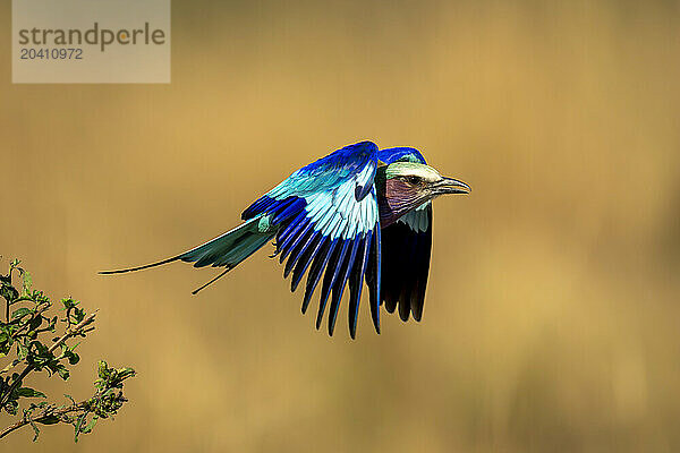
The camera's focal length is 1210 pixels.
[INFO] range to the lilac-breasted roller: 1094 millimetres
[INFO] pixel 292,206 depth from viewpoint: 1125 millimetres
[INFO] 3D distance between pixel 311,227 and the lilac-breasted roller at 343,230: 31 millimetres
[INFO] measured distance pixel 297,208 to pixel 366,198: 65 millimetres
[INFO] pixel 366,198 depth: 1121 millimetres
[INFO] lens-to-pixel 311,227 distance: 1102 millimetres
